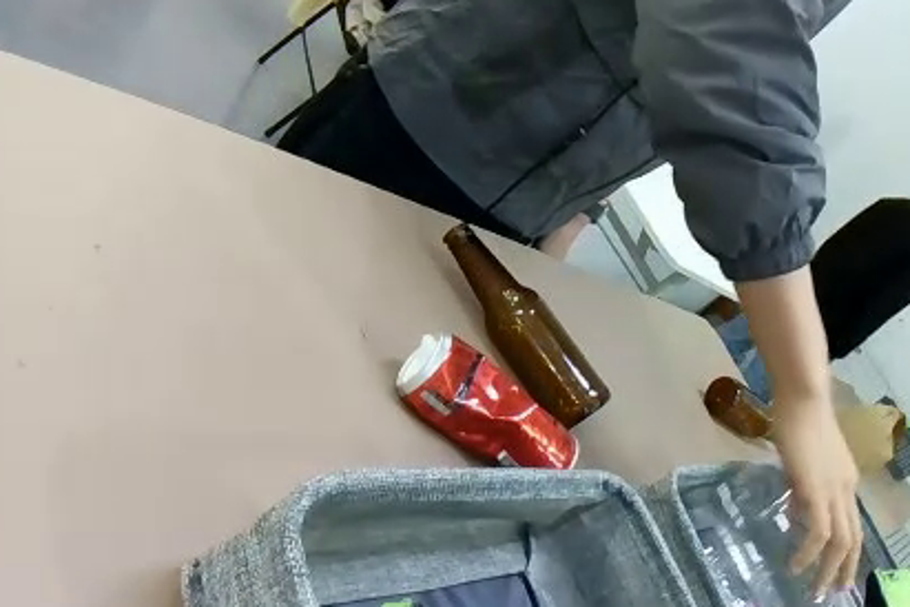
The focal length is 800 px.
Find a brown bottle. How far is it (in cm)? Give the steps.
Pixel: (528, 333)
Endpoints: (450, 230), (587, 416)
Apparent size = √((587 − 450)² + (416 − 230)²) = 231 px
True size ≈ 19.4 cm
Depth = focal length × true size / apparent size = 800 × 19.4 / 231 = 67.2 cm
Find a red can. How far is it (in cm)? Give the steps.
Pixel: (455, 386)
Endpoints: (463, 449), (514, 380)
Apparent size = √((514 − 463)² + (449 − 380)²) = 86 px
True size ≈ 5.8 cm
Depth = focal length × true size / apparent size = 800 × 5.8 / 86 = 54.0 cm
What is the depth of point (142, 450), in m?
0.329
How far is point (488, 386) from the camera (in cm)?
51.7
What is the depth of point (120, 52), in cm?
195.7
